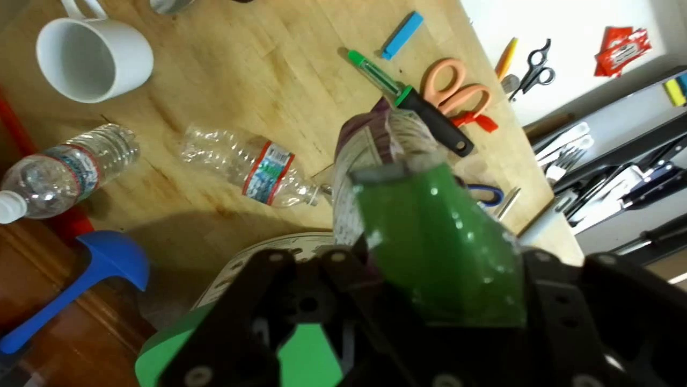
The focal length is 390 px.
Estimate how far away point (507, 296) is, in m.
0.100
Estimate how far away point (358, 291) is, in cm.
10.0
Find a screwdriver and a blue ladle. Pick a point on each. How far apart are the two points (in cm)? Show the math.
Screwdriver: pixel (409, 101), depth ≈ 47.4 cm
Blue ladle: pixel (118, 256), depth ≈ 39.5 cm
Offset across the image ≈ 35.0 cm
Depth offset = 47.4 − 39.5 = 7.9 cm
Total distance = √(offset across the image² + depth offset²) = √(35.0² + 7.9²) = 35.9 cm
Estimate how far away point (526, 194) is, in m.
0.545
